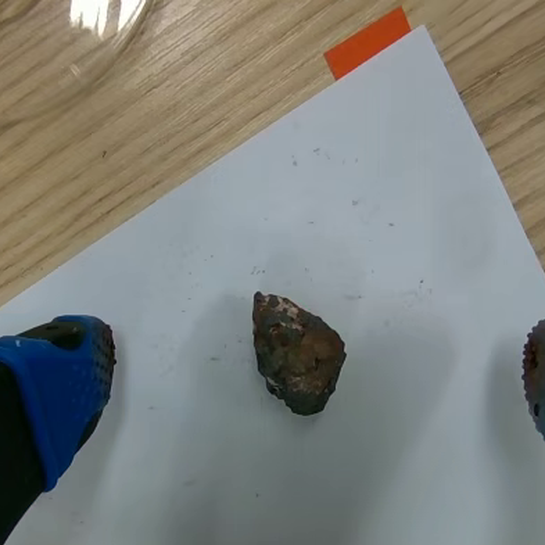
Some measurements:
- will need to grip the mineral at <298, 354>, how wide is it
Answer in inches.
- 0.8 in.
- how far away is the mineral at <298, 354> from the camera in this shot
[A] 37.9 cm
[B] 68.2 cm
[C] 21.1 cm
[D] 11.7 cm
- D
